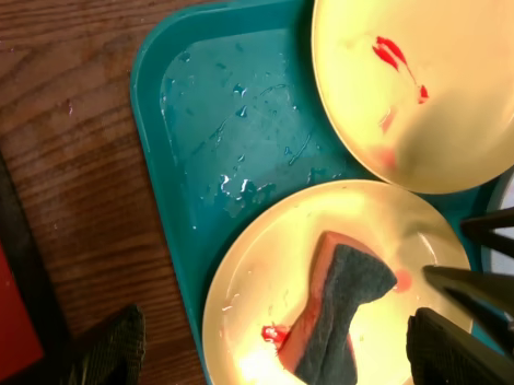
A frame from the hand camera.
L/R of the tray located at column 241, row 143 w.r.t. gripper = left
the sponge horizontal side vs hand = right
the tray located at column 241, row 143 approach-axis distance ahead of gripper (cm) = 14.5
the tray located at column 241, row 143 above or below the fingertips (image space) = above
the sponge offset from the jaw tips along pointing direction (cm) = 10.1
